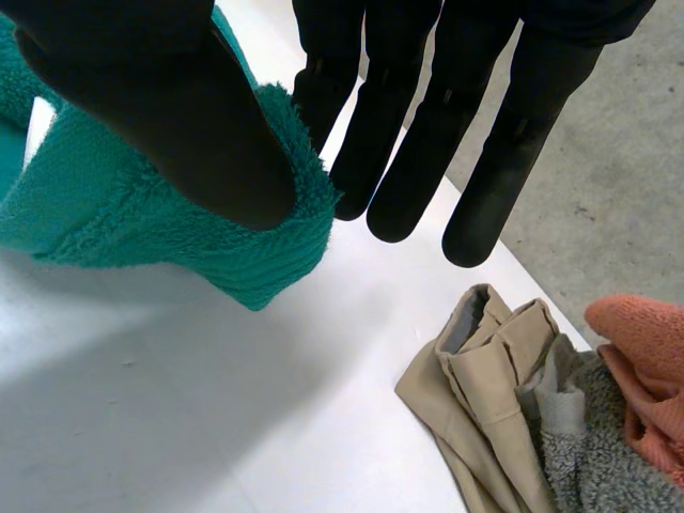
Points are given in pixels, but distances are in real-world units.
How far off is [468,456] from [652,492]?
0.085 meters

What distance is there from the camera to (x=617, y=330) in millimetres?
247

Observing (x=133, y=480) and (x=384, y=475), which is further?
(x=384, y=475)

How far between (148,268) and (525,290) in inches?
19.28

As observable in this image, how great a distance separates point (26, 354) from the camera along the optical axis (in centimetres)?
14.1

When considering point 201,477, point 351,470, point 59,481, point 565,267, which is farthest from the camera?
point 565,267

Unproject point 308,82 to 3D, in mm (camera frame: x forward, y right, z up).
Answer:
(128, -9, 52)

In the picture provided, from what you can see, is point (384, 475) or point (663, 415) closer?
point (663, 415)

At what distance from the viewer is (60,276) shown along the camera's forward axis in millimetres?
164

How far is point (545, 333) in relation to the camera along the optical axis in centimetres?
33.2

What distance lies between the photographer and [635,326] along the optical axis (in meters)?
0.229

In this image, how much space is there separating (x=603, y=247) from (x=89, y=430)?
0.606 meters

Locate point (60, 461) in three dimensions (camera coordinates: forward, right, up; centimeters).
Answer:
(13.0, -8.6, -6.5)

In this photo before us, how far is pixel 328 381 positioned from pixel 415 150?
0.459 feet

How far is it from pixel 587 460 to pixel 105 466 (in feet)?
0.655

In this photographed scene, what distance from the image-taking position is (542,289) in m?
0.606

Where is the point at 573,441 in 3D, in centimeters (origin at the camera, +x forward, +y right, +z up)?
(19.8, 11.2, -9.0)

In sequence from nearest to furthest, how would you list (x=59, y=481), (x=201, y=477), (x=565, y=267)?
(x=59, y=481), (x=201, y=477), (x=565, y=267)

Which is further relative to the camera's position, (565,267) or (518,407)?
(565,267)

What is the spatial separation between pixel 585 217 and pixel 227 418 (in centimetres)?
55.0

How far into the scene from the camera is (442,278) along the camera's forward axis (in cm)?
39.3

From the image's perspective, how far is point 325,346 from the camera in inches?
9.29

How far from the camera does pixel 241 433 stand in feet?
0.568
